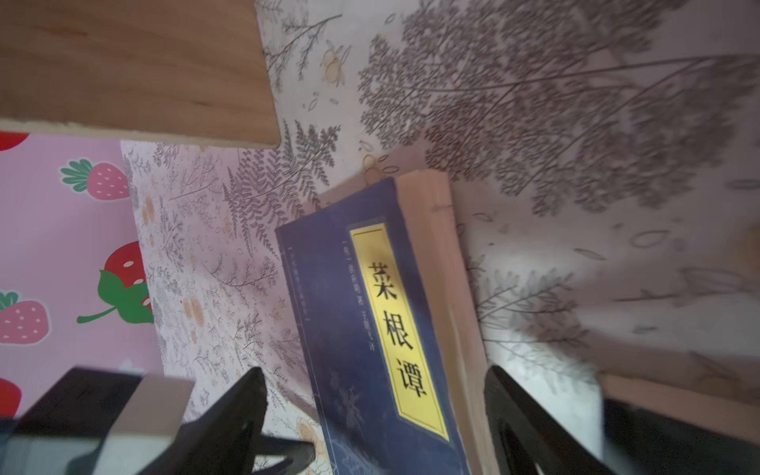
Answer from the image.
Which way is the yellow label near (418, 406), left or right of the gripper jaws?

Right.

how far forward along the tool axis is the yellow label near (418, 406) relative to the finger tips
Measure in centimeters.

1.0 centimeters.

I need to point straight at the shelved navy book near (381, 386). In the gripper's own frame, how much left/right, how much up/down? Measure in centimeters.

Right: 0.2 centimeters, then down: 3.2 centimeters.

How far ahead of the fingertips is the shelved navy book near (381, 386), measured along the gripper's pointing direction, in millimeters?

22 millimeters.

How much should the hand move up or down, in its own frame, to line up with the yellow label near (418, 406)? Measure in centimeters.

Down: 2.8 centimeters.

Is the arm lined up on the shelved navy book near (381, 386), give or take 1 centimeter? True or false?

False.

